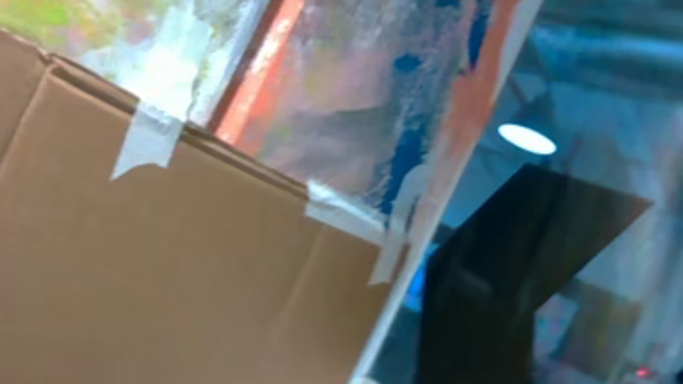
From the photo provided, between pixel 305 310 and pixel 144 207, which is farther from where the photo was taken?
pixel 305 310

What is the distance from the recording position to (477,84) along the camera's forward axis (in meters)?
0.914

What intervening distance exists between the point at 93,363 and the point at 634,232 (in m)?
0.687

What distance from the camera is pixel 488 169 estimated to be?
0.937 meters

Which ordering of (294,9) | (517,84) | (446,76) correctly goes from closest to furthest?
(294,9), (446,76), (517,84)

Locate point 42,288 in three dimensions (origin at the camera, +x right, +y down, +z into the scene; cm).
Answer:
(-25.5, 8.4, 52.4)

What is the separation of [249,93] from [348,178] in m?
0.197

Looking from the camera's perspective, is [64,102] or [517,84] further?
[517,84]

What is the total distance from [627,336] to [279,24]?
1.929 ft

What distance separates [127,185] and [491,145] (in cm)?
59.2

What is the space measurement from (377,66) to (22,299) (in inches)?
18.24

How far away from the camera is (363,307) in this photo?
0.869 metres

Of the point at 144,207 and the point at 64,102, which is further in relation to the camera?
the point at 144,207

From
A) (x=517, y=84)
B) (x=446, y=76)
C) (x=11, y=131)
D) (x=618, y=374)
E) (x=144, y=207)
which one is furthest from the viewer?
(x=517, y=84)

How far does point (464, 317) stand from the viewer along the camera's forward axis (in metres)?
0.878

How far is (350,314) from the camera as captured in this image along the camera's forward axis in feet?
2.793

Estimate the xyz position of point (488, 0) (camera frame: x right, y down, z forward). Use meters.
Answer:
(0.218, -0.281, 0.871)

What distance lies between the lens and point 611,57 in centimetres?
88.2

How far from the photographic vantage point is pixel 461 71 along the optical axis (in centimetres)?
87.5

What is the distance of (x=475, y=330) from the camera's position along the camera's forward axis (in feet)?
2.830

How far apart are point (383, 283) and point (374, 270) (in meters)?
0.037

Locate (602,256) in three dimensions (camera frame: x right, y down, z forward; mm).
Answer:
(369, 90, 797)

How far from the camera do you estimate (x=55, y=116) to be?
49.4 cm
